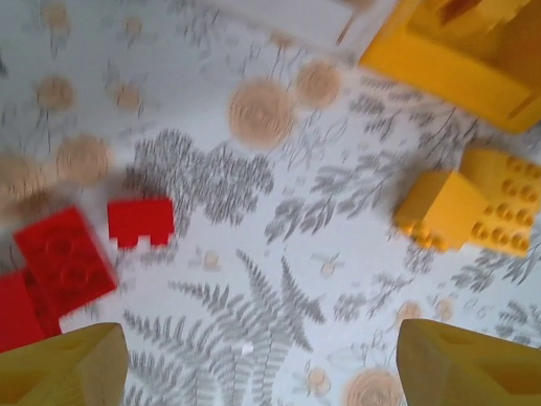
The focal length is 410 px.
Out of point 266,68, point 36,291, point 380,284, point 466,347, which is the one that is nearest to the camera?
point 466,347

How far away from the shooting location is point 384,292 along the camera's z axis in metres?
0.269

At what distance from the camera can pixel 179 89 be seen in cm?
23.3

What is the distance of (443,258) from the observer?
0.281 metres

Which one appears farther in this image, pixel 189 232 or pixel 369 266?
pixel 369 266

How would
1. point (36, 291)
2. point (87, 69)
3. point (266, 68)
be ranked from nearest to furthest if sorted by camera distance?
point (36, 291) < point (87, 69) < point (266, 68)

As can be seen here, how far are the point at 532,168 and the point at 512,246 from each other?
0.174ft

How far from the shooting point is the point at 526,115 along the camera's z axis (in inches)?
9.84

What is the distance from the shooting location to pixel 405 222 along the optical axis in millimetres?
257

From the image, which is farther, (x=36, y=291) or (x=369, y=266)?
(x=369, y=266)

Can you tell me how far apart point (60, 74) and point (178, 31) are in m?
0.070

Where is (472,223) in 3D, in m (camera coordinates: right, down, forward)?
(0.121, 0.012, 0.249)

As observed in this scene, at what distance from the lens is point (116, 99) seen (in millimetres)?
224

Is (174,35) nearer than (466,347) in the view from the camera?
No

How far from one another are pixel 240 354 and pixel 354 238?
0.328ft

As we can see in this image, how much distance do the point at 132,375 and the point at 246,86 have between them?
0.588 feet

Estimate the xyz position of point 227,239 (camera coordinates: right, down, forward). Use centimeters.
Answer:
(-2.6, 2.1, 24.1)

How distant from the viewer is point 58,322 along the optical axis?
0.212 m

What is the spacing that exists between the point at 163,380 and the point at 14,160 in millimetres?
147

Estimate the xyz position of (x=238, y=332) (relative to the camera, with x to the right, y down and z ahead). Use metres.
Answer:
(-0.019, 0.077, 0.244)

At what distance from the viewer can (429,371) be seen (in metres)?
0.080

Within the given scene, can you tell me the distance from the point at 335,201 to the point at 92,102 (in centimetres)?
15.5

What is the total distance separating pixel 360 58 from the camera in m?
0.228
